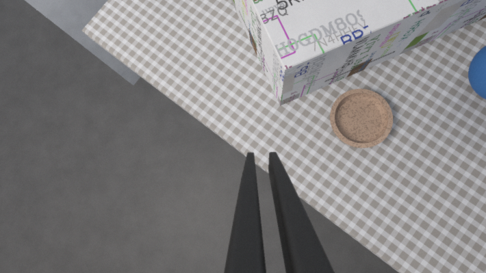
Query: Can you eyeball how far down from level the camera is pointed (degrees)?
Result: 79
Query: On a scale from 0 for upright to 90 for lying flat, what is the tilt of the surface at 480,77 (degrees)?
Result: 9
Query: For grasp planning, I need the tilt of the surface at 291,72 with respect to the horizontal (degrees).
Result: 90
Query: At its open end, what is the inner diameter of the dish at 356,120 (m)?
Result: 0.05
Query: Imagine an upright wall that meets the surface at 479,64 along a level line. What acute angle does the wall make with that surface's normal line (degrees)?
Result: 78
